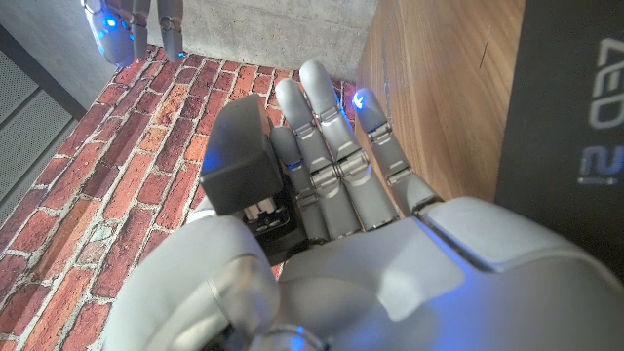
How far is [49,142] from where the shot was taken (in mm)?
1166

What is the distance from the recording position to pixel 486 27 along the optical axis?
21.7 cm

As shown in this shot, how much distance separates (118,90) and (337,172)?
0.946 metres

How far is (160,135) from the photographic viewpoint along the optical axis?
67.0cm

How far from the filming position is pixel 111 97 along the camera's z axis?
71.5 centimetres

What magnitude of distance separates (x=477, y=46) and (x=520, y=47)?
0.460 ft

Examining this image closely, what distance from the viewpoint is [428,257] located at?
0.065 meters

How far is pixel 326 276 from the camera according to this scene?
6.6 cm

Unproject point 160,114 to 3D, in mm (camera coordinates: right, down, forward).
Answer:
(-480, -199, 707)

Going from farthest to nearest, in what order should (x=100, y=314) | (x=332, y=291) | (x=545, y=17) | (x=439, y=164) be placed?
(x=100, y=314) → (x=439, y=164) → (x=545, y=17) → (x=332, y=291)

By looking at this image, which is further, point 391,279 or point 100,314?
point 100,314

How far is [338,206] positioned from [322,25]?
33.11 inches

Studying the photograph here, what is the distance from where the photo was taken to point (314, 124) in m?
0.108

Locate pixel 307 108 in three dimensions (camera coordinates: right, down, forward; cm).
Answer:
(0.0, -3.2, 10.6)

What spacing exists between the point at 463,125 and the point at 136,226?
0.685 meters

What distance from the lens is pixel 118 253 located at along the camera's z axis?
1.665ft

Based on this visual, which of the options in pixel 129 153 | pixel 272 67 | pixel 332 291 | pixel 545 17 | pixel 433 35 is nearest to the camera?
pixel 332 291

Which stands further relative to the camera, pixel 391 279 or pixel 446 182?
pixel 446 182

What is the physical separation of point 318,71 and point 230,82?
0.819m

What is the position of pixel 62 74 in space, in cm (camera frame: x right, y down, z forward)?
(-125.5, -50.2, 111.2)

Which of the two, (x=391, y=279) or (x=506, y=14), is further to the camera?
(x=506, y=14)

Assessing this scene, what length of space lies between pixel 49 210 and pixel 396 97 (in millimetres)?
826

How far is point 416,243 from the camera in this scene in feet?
0.231
